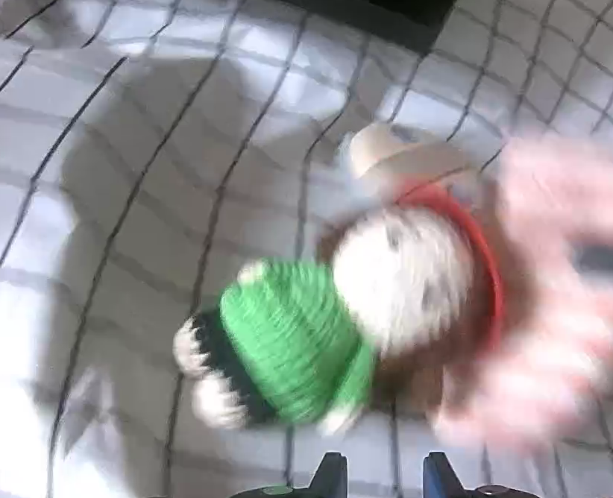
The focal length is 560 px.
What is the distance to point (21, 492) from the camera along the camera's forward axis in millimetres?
151

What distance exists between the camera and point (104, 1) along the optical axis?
357 millimetres

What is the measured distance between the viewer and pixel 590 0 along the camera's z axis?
16.04 inches

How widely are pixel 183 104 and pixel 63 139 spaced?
0.09 metres

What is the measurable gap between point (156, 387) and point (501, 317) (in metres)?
0.13

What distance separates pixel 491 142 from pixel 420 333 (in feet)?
0.85

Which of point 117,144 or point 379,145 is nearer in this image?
point 117,144

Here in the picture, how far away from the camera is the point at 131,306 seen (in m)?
0.22

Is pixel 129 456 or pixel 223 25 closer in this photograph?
pixel 129 456

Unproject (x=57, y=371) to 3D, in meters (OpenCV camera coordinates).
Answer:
(-0.087, 0.039, 0.174)

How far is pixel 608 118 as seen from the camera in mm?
446

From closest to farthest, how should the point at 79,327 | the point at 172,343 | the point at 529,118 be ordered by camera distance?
the point at 79,327 < the point at 172,343 < the point at 529,118

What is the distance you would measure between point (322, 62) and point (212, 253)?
16.7 centimetres

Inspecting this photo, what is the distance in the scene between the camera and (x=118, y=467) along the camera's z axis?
16.1 cm

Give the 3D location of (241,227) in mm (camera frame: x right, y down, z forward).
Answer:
(-34, -11, 287)

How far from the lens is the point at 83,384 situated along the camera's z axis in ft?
0.58

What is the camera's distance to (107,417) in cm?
17.2

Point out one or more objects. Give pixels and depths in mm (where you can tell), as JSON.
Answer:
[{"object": "knitted doll", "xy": [352, 302], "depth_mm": 204}, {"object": "pink-and-white fluffy sock", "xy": [561, 302]}, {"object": "checked bedsheet", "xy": [9, 175], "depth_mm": 203}]
